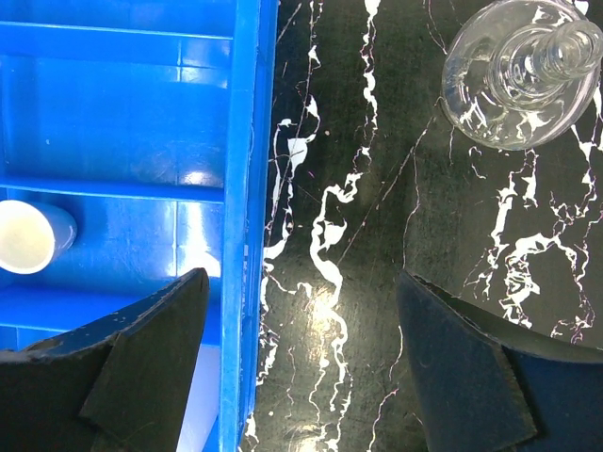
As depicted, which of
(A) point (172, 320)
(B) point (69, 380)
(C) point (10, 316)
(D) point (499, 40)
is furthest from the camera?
(C) point (10, 316)

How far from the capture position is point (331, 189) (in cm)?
25.4

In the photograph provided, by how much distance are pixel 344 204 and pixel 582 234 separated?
0.164 metres

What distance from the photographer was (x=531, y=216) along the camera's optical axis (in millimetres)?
250

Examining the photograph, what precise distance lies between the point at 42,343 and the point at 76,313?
0.605 feet

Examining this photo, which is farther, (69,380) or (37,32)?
(37,32)

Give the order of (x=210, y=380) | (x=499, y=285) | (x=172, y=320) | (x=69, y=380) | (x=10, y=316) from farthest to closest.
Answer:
(x=210, y=380) > (x=499, y=285) > (x=10, y=316) > (x=172, y=320) > (x=69, y=380)

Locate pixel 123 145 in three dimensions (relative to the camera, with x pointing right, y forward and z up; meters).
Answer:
(-0.124, 0.251, 0.058)

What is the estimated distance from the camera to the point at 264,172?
245mm

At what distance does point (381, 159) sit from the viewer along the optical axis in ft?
0.816

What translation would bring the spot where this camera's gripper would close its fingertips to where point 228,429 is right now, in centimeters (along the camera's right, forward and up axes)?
(-3.9, 4.4, -8.6)

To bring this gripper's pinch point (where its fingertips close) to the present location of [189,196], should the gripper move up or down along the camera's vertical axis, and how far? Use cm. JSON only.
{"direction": "up", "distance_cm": 3.9}

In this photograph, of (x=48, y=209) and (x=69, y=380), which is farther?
(x=48, y=209)

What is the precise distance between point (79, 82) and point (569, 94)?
293mm

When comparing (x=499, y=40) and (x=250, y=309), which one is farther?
(x=250, y=309)

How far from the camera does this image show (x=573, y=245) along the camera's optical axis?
9.90 inches

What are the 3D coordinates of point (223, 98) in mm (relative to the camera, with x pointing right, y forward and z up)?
(-54, 243, 87)

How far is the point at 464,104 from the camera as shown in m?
0.193

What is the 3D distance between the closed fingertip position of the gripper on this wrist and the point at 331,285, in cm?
11.9

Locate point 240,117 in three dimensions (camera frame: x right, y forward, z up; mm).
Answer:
(-29, 165, 51)

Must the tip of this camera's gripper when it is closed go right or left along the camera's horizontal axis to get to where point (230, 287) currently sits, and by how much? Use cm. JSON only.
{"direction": "left", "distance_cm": 3.4}

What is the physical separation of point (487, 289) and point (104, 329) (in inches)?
9.76

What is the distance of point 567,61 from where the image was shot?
156 mm

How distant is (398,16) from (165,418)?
0.250 meters

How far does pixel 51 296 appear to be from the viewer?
0.256 metres

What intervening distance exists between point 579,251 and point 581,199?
37 mm

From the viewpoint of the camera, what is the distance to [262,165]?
24.1 centimetres
